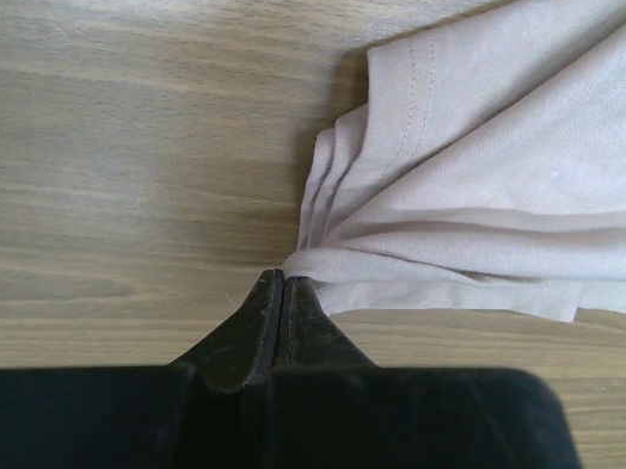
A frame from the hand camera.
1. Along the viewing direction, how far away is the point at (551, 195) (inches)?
Roughly 7.8 inches.
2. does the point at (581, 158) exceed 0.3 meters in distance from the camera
Nope.
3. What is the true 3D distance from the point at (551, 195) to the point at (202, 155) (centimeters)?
Roughly 14.5 centimeters.
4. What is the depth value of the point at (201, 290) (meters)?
Roughly 0.192 meters.
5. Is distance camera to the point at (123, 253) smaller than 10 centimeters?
Nope.
